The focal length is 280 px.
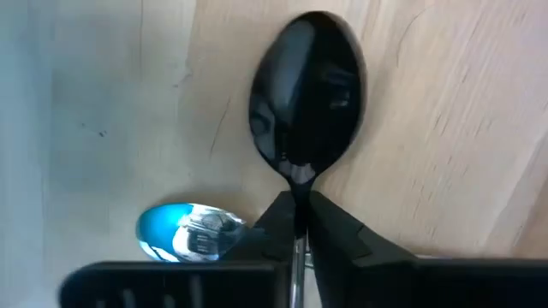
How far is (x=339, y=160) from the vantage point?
0.092 meters

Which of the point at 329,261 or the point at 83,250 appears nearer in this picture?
the point at 329,261

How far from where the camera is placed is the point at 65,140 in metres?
0.089

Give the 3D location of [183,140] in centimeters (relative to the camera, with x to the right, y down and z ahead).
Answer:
(-3.0, -0.5, 9.0)

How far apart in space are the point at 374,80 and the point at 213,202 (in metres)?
0.066

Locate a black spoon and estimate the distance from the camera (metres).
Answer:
(308, 85), 0.078 metres

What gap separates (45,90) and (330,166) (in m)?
0.091

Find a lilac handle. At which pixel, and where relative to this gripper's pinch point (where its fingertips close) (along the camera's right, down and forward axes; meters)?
(184,231), offset (-0.041, 0.006, -0.016)

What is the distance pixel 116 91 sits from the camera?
84 mm

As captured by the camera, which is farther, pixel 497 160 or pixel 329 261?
pixel 497 160

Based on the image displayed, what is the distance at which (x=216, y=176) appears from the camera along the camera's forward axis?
0.307ft

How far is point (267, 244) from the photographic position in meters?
0.064

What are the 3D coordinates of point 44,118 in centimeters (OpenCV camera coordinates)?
(-7.3, -1.2, 8.6)

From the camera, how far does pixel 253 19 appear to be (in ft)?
0.261

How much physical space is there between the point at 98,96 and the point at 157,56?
23 millimetres

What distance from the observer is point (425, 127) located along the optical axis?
9.0 cm

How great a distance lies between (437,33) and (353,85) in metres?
0.031

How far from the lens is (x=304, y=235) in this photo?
3.83 inches

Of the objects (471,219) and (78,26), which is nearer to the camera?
(78,26)
